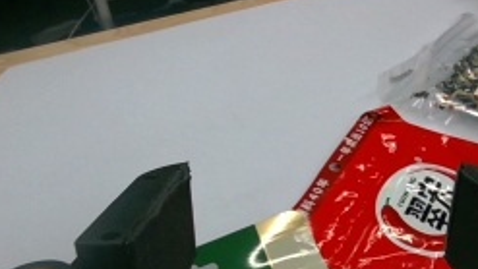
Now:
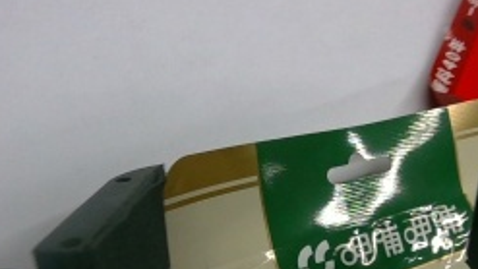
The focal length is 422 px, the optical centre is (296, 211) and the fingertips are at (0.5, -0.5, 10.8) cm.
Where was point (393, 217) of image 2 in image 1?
out of view
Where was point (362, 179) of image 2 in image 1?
out of view
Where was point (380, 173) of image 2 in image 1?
out of view
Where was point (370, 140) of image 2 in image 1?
[210, 252]
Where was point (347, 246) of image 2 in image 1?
out of view
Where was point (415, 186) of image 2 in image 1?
out of view
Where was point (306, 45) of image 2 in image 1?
[212, 203]
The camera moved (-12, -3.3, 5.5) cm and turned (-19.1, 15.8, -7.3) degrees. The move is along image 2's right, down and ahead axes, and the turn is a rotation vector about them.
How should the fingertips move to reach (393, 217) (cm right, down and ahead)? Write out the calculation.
In image 1: out of view, so can't triangulate
Depth ≈ 12.8 cm
Right of the camera = (x - centre x) × depth / focal length = (393 - 296) × 12.8 / 422 = 2.9 cm
Down from the camera = (y - centre y) × depth / focal length = (217 - 211) × 12.8 / 422 = 0.2 cm
Offset = (right, down, depth) - fingertips = (2.9, 0.2, 12.8) - (0.5, -0.5, 10.8) = (2.4, 0.7, 2.0) cm
Is that point where the fingertips would close? no
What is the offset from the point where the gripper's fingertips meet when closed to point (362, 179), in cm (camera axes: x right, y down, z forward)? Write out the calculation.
In image 1: out of view, so can't triangulate
Depth ≈ 12.6 cm
Right of the camera = (x - centre x) × depth / focal length = (362 - 296) × 12.6 / 422 = 2.0 cm
Down from the camera = (y - centre y) × depth / focal length = (179 - 211) × 12.6 / 422 = -1.0 cm
Offset = (right, down, depth) - fingertips = (2.0, -1.0, 12.6) - (0.5, -0.5, 10.8) = (1.5, -0.5, 1.8) cm
Is that point where the fingertips would close? no
